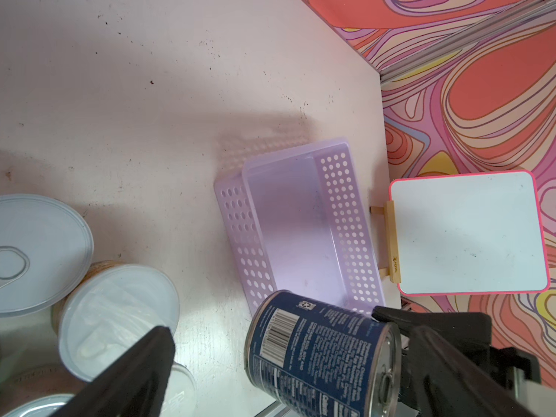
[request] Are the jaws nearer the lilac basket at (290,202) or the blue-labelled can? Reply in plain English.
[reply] The answer is the blue-labelled can.
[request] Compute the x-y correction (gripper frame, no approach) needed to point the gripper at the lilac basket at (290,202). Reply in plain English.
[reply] Move 2 mm right and 115 mm down.
